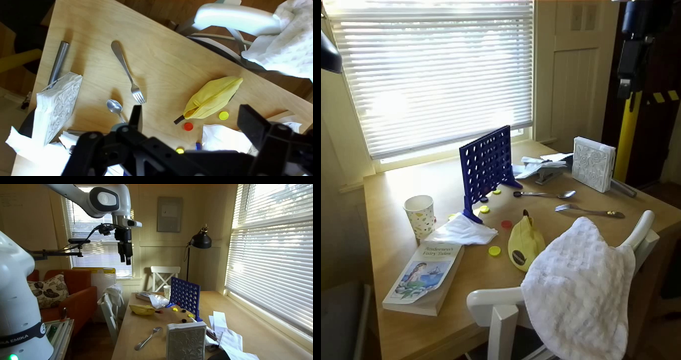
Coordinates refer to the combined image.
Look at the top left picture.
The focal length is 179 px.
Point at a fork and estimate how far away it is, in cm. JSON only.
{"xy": [126, 71], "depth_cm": 53.8}
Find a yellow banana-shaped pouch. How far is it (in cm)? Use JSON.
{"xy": [213, 97], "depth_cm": 53.4}
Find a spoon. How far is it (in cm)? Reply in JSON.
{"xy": [114, 106], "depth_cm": 57.0}
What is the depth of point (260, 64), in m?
0.41
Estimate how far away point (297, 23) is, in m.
0.35
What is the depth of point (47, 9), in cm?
114.0
